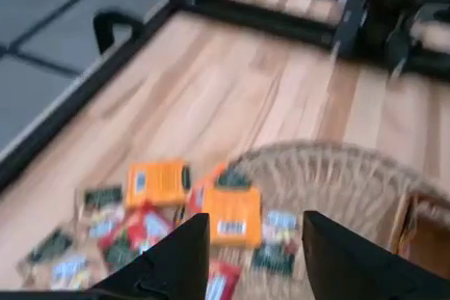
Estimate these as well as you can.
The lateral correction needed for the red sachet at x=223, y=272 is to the left.
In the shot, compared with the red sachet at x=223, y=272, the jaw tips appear higher.
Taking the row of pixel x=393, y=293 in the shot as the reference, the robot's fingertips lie above it.
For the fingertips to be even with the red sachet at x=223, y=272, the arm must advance 189mm.
